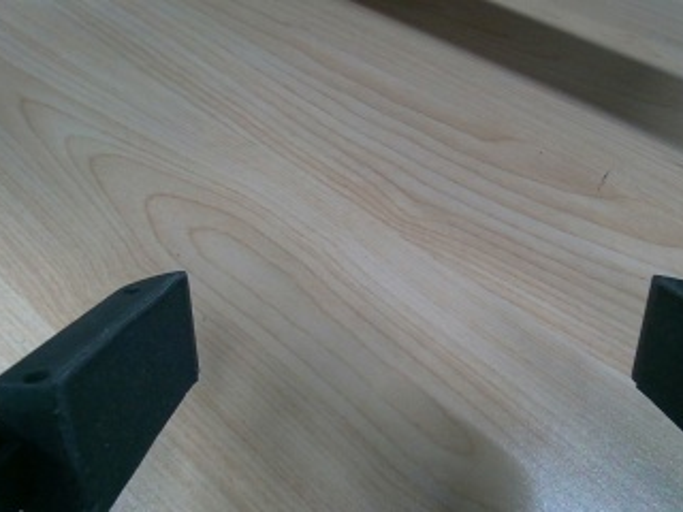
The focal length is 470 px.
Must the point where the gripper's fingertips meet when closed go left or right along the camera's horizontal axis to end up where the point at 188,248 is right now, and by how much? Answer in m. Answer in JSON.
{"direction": "left", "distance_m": 0.067}

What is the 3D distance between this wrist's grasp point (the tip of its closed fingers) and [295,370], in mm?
45

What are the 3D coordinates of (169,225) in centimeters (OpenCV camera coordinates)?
(-5.9, -1.1, 16.4)

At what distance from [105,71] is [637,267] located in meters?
0.244

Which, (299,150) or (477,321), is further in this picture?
(299,150)

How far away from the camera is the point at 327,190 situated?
18.2cm

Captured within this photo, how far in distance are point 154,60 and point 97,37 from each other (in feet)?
0.115

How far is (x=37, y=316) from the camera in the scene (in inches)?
5.43

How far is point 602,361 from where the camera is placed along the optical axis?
14.3 centimetres

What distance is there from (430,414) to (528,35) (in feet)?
0.830

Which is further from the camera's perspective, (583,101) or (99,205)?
(583,101)

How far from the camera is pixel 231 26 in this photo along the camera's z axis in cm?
25.4

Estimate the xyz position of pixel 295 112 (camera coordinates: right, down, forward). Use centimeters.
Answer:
(-2.1, -6.6, 21.3)

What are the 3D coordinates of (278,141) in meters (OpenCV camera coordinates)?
(-0.026, -0.048, 0.199)

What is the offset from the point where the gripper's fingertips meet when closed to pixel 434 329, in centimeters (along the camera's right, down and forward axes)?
(1.3, 1.7, 3.3)

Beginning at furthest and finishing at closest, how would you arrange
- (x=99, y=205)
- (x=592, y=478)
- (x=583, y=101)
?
(x=583, y=101) > (x=99, y=205) > (x=592, y=478)

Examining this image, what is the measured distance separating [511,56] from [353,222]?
165 mm

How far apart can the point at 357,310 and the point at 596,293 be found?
88mm

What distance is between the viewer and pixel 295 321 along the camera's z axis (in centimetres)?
14.3

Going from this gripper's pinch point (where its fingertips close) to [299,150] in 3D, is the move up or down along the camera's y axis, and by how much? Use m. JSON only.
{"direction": "up", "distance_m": 0.051}

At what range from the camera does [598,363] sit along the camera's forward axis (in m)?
0.143

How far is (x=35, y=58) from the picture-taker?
0.723 feet

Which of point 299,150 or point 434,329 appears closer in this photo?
point 434,329

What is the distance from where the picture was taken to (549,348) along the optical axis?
144 mm

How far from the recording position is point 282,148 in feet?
0.645

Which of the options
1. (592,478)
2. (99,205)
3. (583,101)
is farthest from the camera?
(583,101)

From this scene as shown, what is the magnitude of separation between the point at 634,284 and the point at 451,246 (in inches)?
2.76
